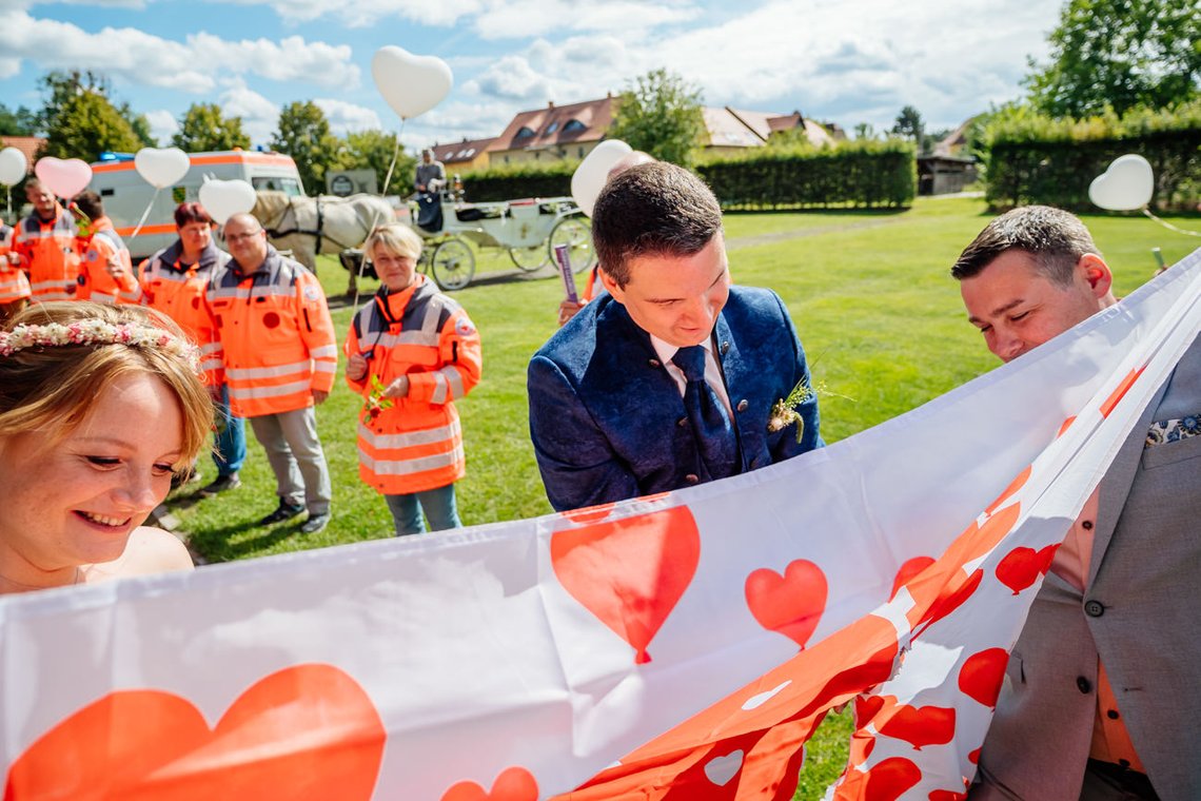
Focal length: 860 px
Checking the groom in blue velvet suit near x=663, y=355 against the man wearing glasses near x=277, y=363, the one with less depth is the groom in blue velvet suit.
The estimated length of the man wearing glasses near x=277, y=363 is 5.7 ft.
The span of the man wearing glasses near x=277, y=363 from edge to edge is 2.2 ft.
